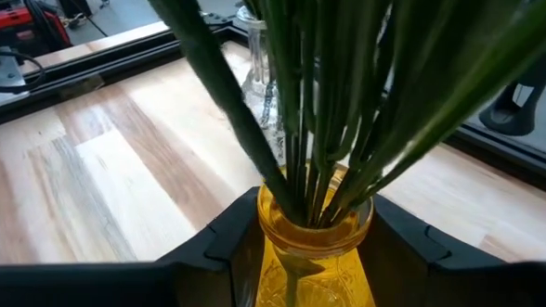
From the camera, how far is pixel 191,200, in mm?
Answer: It's roughly 256mm from the lens.
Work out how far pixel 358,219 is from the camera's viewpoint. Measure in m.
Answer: Close to 0.085m.
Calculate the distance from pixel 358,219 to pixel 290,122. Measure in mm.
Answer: I'd say 36mm.
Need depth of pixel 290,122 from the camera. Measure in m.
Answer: About 0.070m.
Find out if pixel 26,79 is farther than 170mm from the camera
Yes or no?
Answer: yes
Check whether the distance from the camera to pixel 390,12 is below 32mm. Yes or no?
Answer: no
